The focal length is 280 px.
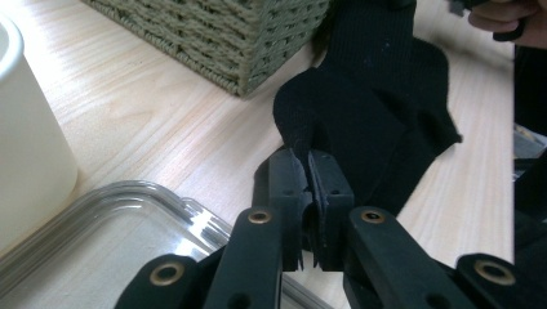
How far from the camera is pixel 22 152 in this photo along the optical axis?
0.305 feet

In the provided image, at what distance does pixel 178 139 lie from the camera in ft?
0.545

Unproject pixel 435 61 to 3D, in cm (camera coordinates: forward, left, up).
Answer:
(26.4, -15.5, 8.9)

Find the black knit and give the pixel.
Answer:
(368, 110)

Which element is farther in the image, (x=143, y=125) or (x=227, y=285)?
(x=143, y=125)

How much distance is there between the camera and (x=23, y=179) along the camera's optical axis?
0.100 meters

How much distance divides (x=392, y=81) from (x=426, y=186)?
0.298 ft

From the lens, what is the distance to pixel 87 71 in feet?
0.587

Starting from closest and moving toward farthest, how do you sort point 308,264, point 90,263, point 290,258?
1. point 290,258
2. point 90,263
3. point 308,264

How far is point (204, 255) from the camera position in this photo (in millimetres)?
132

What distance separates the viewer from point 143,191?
0.466ft

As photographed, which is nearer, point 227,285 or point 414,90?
point 227,285

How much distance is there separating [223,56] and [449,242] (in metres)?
0.183

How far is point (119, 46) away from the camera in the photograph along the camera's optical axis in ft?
0.649

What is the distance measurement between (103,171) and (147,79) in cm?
7.4

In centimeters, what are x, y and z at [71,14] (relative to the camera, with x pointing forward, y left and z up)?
(20.5, 14.9, 10.3)

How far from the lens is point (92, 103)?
166 millimetres

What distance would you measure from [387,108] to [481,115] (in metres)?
0.116
